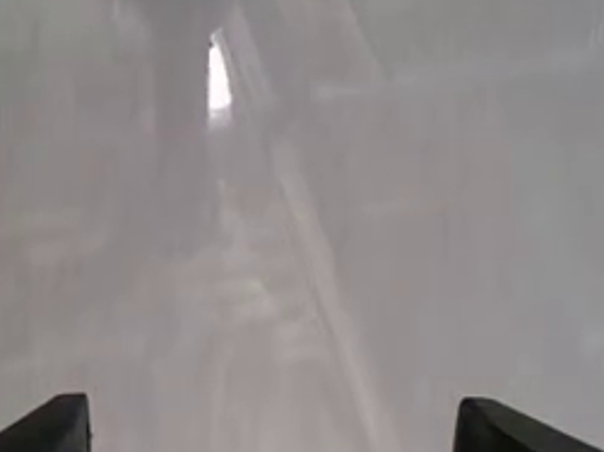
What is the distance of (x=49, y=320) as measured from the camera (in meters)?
0.279

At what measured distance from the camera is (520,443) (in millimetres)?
90

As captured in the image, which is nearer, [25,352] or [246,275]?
[25,352]

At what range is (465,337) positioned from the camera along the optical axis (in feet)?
0.957

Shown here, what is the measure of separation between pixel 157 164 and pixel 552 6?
22.0 centimetres

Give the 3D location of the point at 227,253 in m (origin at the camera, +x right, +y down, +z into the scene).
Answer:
(-0.030, 0.011, 0.306)

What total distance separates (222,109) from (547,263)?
0.152 m

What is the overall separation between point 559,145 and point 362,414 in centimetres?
16.0

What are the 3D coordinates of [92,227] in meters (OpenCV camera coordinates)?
(-0.085, 0.000, 0.309)

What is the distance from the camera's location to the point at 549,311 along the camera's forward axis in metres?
0.302

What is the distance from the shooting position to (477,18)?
0.409 metres

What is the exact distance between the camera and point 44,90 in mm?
356

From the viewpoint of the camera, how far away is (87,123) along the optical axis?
1.130 feet

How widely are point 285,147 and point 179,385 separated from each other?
12.2cm

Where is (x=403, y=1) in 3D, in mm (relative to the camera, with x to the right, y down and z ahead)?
(49, -112, 414)

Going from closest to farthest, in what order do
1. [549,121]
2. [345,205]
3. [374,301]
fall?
1. [374,301]
2. [345,205]
3. [549,121]

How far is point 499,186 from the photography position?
0.340 meters

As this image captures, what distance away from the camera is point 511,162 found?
1.143 feet

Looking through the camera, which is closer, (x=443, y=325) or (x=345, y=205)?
(x=443, y=325)

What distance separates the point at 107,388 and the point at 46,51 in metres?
0.186

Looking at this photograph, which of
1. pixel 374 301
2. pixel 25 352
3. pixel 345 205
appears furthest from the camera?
pixel 345 205

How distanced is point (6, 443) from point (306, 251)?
23.2 centimetres

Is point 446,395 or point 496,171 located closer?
point 446,395
